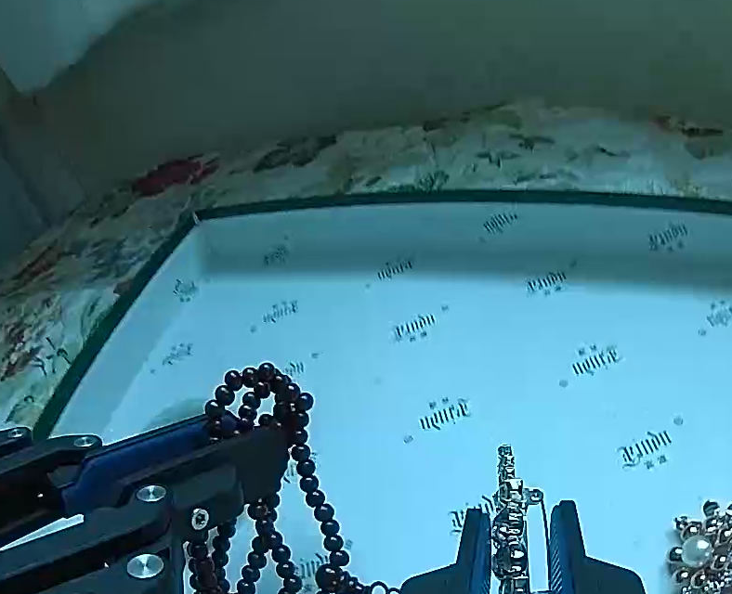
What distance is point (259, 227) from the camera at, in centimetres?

30.8 cm

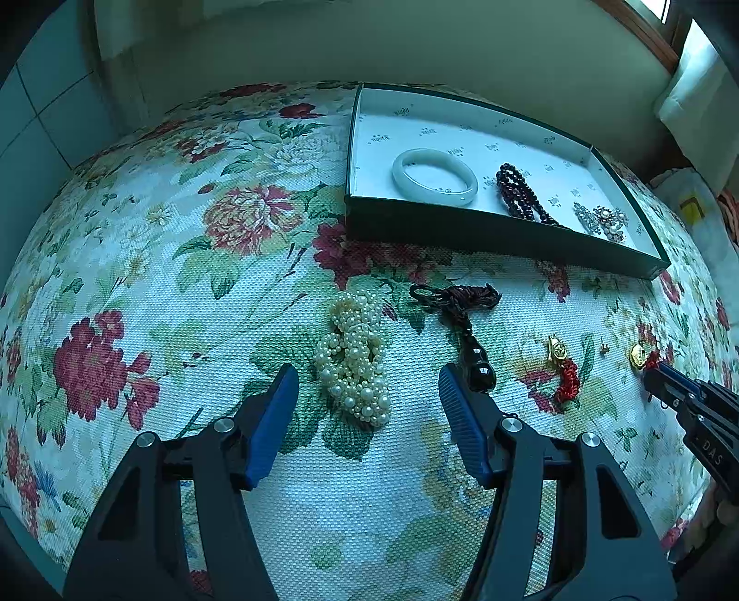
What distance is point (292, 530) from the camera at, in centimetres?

9.3 cm

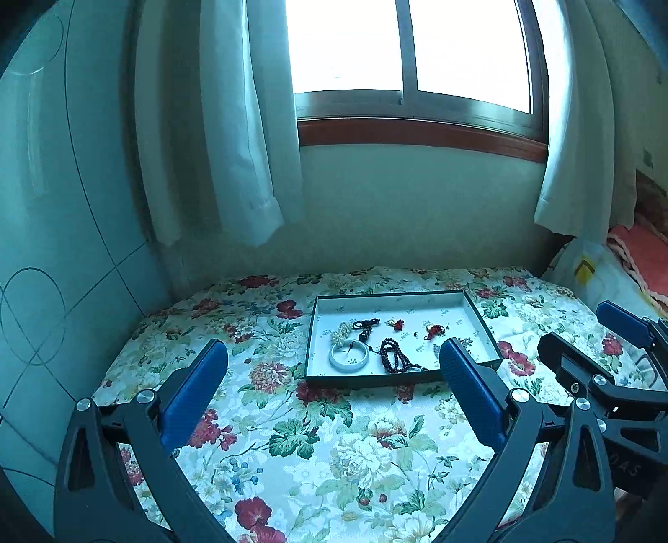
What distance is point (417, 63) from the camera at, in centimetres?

59.2 cm

